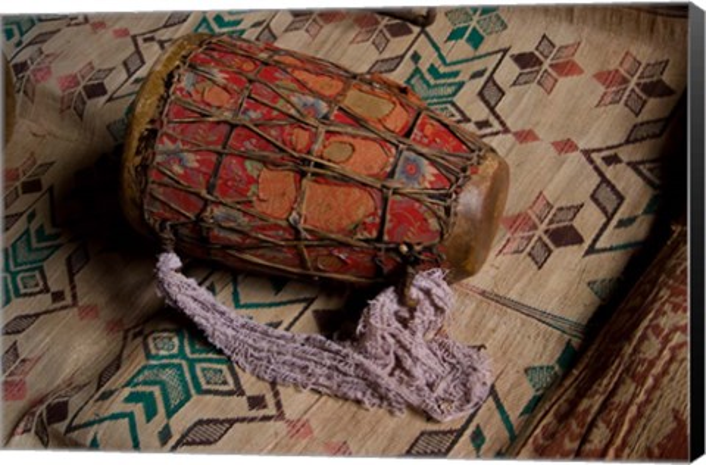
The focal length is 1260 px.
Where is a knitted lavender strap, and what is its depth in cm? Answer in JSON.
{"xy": [356, 364], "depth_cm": 153.4}
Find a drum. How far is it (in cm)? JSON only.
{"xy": [305, 167], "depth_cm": 139.9}
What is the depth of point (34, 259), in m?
1.731
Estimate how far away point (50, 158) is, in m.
1.801
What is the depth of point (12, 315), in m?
1.691
